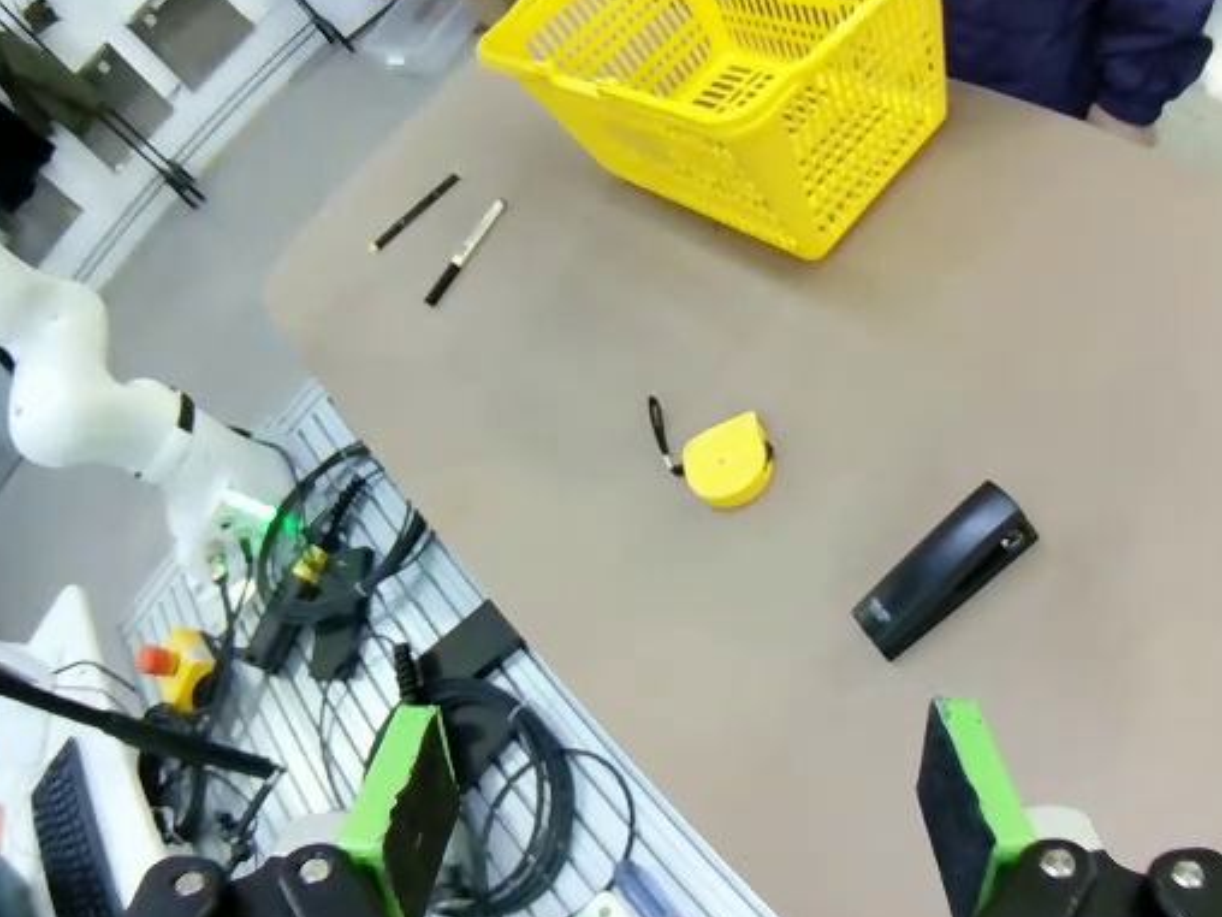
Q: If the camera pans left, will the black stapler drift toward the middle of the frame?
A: no
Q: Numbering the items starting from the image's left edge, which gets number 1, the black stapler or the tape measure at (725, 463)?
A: the tape measure
